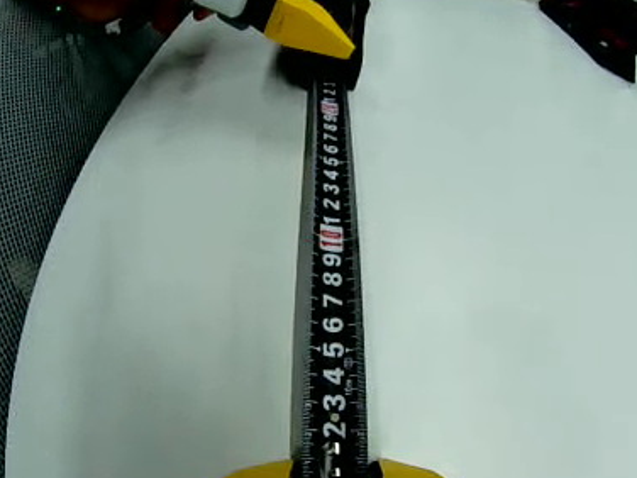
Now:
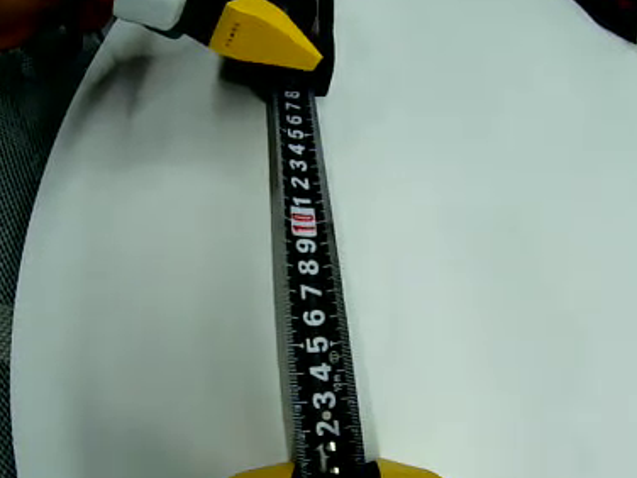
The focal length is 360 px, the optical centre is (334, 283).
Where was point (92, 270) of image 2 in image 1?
[135, 198]
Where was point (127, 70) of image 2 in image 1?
[186, 63]
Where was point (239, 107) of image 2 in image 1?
[280, 97]
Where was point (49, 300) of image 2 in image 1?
[90, 219]
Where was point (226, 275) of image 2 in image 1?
[253, 208]
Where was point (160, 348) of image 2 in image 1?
[184, 258]
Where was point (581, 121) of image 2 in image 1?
[571, 135]
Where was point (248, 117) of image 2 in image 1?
[286, 104]
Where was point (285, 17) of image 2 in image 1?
[326, 25]
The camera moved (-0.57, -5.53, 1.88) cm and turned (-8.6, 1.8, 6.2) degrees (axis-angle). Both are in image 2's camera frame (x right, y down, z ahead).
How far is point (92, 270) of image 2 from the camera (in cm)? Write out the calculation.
Same point in image 1: (135, 198)
Lens distortion: too large to triangulate
Depth by eye ≈ 14.8 cm
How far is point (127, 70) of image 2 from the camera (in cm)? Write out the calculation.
Same point in image 1: (186, 63)
Lens distortion: too large to triangulate
Depth by eye ≈ 19.5 cm
